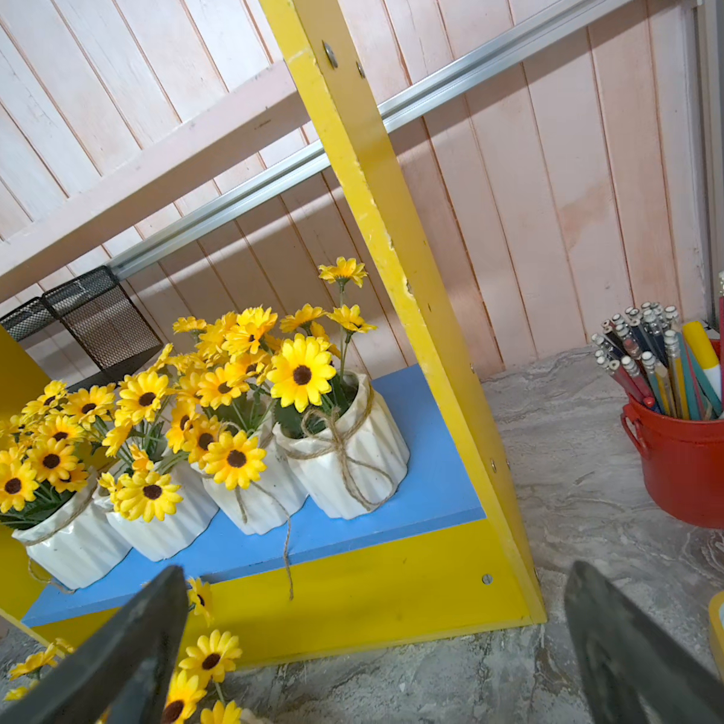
<question>Determine whether the twine @ [339, 438] is within 50 cm of the end-effector fingertips.</question>
<answer>yes</answer>
<question>Lateral shift needed to align the end effector with the sunflower pot @ [352, 486]? (in cm) Count right as positive.</question>
<answer>-2.2</answer>
<question>Would a 24 cm advance of the TCP along its approach vector fall short of the sunflower pot @ [352, 486]?</question>
<answer>no</answer>
<question>Does the blue board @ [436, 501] lie left or right of the jaws?</question>
<answer>right</answer>
